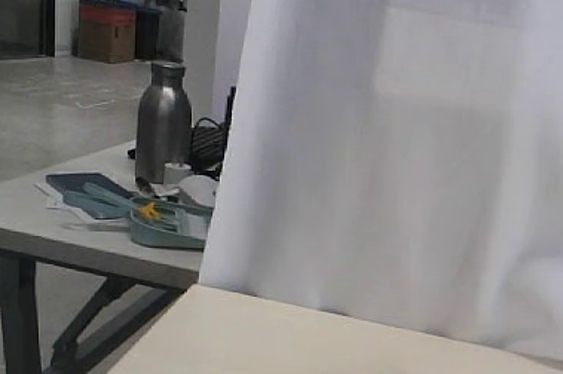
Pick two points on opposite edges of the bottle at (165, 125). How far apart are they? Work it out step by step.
Physical size ≈ 8.4 cm
Edges: (137, 124), (192, 127)
Size in the image = √((192 − 137)² + (127 − 124)²) = 55 px
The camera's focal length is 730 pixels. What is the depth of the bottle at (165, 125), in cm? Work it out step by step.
Depth = focal length × physical size ÷ size in the image = 730 × 8.4 ÷ 55 = 111.5 cm
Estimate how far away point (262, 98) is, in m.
0.70
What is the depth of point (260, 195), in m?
0.73
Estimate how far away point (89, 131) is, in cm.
377.5
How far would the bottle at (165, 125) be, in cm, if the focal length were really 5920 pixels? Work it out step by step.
Depth = focal length × physical size ÷ size in the image = 5920 × 8.4 ÷ 55 = 904.1 cm
